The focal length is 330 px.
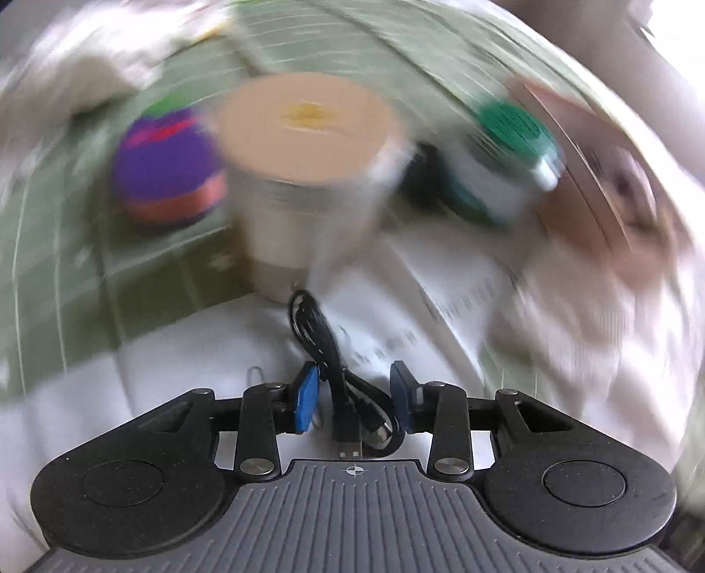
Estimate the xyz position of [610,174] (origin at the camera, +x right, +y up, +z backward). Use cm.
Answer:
(28.2, 12.9, -26.8)

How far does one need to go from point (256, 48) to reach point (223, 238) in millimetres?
269

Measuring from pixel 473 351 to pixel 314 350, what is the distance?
9.5cm

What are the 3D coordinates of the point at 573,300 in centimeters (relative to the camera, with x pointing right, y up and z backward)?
(15.0, -0.6, -19.2)

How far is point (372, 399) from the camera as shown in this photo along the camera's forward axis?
0.459ft

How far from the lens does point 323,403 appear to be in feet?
0.474

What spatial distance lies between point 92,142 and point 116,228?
0.387ft

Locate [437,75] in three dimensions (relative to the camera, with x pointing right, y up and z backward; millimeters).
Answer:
(98, 258, -325)

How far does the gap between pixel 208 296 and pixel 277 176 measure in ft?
0.333

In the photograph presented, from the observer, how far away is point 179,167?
16.5 centimetres

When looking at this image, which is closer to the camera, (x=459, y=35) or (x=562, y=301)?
(x=562, y=301)

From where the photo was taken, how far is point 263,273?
158 mm

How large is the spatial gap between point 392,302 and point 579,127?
12.96 inches

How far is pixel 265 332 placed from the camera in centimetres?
16.9

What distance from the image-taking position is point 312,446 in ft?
0.455

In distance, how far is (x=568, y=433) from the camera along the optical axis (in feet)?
0.210

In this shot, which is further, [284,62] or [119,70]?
[284,62]

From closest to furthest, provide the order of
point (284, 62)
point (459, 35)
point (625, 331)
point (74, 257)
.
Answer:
point (74, 257)
point (625, 331)
point (284, 62)
point (459, 35)

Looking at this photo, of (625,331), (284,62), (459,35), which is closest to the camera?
(625,331)

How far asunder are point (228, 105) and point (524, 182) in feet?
0.569

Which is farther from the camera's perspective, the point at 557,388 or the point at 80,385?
the point at 557,388

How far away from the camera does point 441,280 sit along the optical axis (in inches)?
8.01

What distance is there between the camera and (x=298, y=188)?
0.329 feet
